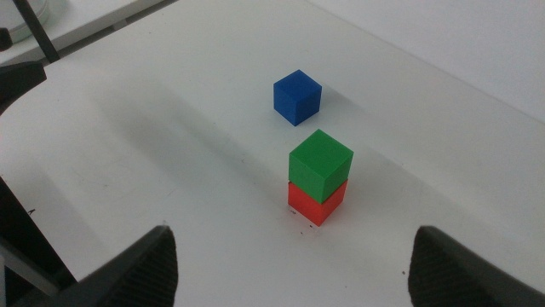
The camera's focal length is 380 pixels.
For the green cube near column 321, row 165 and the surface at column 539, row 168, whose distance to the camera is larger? The surface at column 539, row 168
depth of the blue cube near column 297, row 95 ~21.4 inches
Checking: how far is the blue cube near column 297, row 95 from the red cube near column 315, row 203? ~6.9 inches
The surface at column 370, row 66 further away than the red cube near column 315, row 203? Yes
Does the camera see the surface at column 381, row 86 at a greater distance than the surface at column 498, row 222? Yes
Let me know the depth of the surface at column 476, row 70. ~23.5 inches
